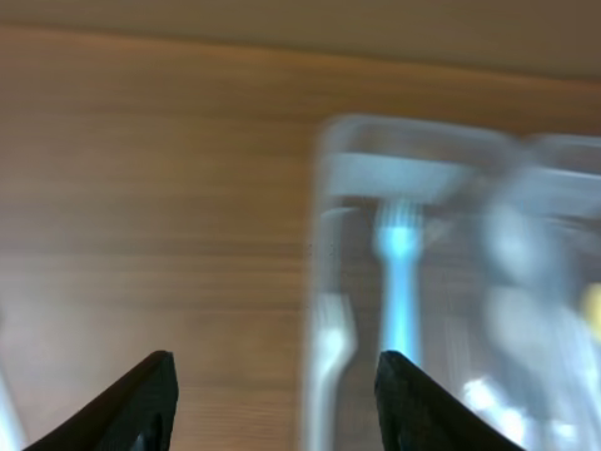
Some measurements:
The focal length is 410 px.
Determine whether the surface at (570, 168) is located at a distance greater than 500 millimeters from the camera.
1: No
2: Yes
1
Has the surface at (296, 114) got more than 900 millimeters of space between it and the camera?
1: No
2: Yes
1
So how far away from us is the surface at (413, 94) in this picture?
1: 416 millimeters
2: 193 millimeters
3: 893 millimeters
1
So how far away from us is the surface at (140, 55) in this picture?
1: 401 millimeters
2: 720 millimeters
1
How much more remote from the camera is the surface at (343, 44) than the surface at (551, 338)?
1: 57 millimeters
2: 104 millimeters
2
